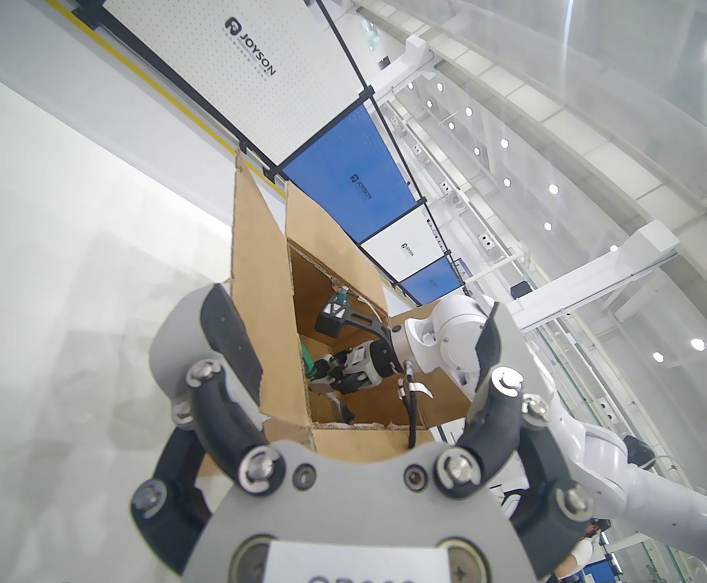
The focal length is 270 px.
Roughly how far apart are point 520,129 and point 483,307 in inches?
298.89

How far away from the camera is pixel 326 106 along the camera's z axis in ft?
6.893

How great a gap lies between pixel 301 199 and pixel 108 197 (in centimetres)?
25.4

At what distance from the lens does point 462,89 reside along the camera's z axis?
20.984 ft

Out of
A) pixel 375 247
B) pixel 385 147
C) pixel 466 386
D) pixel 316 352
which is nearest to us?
pixel 466 386

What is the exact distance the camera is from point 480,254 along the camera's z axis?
21.270 ft

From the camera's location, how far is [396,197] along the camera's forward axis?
3090 millimetres

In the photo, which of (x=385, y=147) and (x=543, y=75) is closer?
(x=385, y=147)

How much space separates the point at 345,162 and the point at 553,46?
15.789ft

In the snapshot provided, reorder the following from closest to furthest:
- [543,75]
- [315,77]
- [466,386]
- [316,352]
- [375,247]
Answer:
[466,386], [316,352], [315,77], [375,247], [543,75]

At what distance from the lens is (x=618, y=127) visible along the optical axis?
4.178m

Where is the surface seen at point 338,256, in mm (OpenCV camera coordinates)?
(-36, -60, 451)

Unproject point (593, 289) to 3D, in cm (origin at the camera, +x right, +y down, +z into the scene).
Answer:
(476.3, -5.1, 517.1)

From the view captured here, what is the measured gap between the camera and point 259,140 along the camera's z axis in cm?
217.7

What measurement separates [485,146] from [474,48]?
2.121 m

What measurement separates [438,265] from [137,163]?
4022 millimetres

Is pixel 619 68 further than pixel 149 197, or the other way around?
pixel 619 68

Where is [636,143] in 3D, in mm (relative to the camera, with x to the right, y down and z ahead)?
(4772, -2560, 4075)

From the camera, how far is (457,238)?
262.84 inches

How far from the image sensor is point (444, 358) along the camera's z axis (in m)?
0.333

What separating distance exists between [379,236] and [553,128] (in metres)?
4.640

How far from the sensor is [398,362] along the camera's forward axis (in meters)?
0.362
